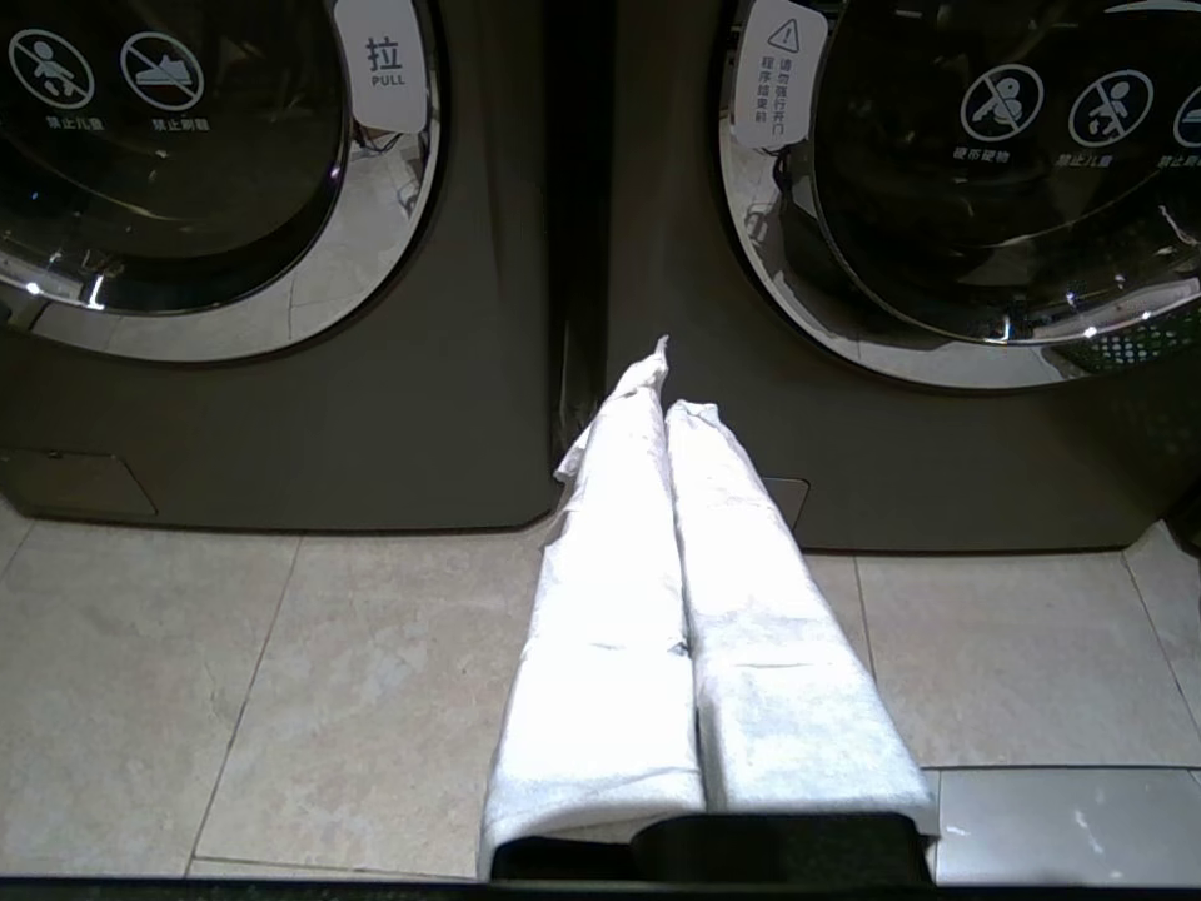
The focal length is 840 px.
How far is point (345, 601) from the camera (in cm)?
95.7
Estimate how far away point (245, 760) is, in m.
0.840
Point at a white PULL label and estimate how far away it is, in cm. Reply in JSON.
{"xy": [783, 35], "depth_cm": 54.4}
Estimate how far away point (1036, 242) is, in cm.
66.5
